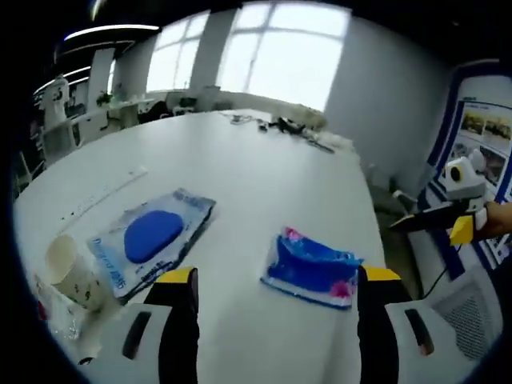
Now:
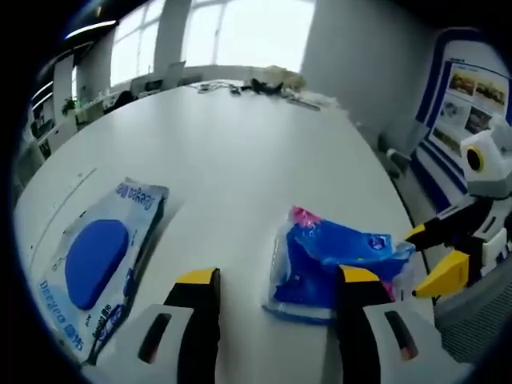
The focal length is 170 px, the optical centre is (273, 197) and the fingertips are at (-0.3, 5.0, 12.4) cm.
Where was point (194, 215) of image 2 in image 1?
[228, 221]
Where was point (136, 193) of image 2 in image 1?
[190, 200]
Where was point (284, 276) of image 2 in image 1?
[274, 263]
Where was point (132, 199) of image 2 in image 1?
[187, 203]
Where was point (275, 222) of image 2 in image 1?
[272, 233]
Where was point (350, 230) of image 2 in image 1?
[323, 246]
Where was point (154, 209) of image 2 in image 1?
[205, 212]
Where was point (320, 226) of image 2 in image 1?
[302, 240]
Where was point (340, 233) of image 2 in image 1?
[316, 246]
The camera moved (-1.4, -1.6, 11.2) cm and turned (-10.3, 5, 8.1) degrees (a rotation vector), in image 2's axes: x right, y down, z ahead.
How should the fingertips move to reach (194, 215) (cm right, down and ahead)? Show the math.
Match in image 1: (228, 221)
Lens distortion: too large to triangulate
Estimated depth ≈ 16.3 cm
Right of the camera ≈ -8.2 cm
Down from the camera ≈ 1.9 cm
From the fingertips = (right, down, depth) - fingertips = (-8.2, 1.9, 16.3) - (-0.3, 5.0, 12.4) = (-7.9, -3.1, 3.9) cm
Is that point where the fingertips would close? no
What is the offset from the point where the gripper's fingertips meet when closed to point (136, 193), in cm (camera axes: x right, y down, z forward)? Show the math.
Match in image 1: (190, 200)
Lens distortion: too large to triangulate
Estimated depth ≈ 14.6 cm
Right of the camera ≈ -15.5 cm
Down from the camera ≈ -0.5 cm
From the fingertips = (right, down, depth) - fingertips = (-15.5, -0.5, 14.6) - (-0.3, 5.0, 12.4) = (-15.2, -5.5, 2.2) cm
Is that point where the fingertips would close? no
